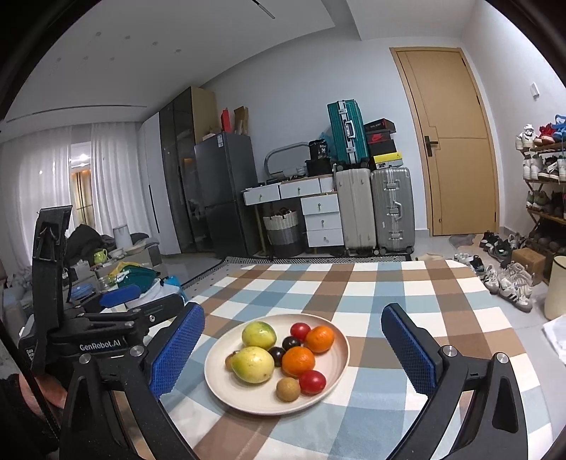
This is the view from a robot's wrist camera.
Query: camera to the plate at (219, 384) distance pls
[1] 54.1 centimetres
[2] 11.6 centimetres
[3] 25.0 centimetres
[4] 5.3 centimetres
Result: 3
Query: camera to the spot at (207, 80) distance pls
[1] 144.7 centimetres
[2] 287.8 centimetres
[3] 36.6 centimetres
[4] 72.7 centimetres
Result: 2
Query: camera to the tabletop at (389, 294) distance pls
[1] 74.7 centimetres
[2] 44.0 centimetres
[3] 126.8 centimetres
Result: 2
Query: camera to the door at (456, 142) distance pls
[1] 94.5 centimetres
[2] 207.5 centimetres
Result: 2
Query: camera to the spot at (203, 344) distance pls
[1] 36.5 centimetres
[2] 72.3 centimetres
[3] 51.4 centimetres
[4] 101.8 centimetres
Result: 1
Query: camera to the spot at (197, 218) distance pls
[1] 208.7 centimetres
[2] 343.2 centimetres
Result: 2
